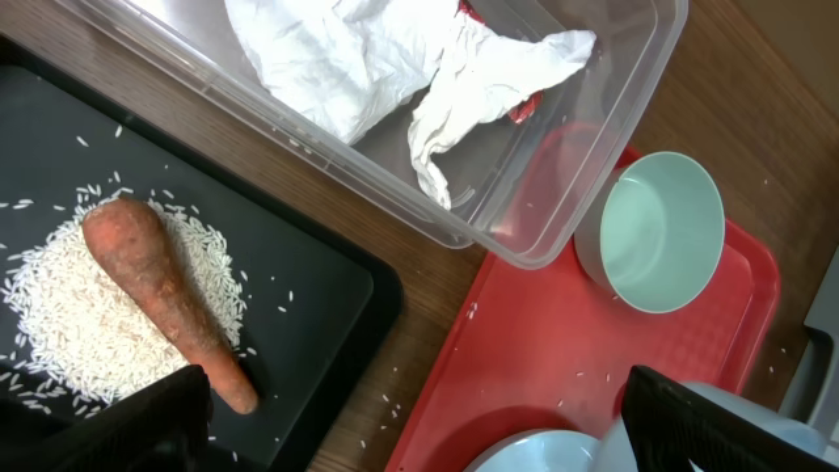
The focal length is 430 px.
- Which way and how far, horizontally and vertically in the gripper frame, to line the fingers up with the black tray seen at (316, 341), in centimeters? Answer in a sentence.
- Move the gripper 7.0 cm to the left and 11.8 cm down.
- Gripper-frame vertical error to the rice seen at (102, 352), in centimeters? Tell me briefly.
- It's 9.7 cm down.
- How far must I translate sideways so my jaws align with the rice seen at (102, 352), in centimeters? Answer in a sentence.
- Taken left-right from the claw, the rice seen at (102, 352) is located 18.6 cm to the left.
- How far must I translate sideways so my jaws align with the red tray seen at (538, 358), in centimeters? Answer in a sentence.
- Taken left-right from the claw, the red tray seen at (538, 358) is located 9.5 cm to the right.
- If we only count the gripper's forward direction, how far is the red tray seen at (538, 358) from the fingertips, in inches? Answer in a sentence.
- Along the gripper's pointing direction, the red tray seen at (538, 358) lies ahead of the fingertips by 7.6 in.
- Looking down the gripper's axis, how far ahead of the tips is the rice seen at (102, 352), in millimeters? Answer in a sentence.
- The forward distance from the fingertips along the approach axis to the rice seen at (102, 352) is 121 mm.
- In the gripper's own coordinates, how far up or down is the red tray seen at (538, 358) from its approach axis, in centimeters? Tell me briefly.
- Move the gripper 16.5 cm down.
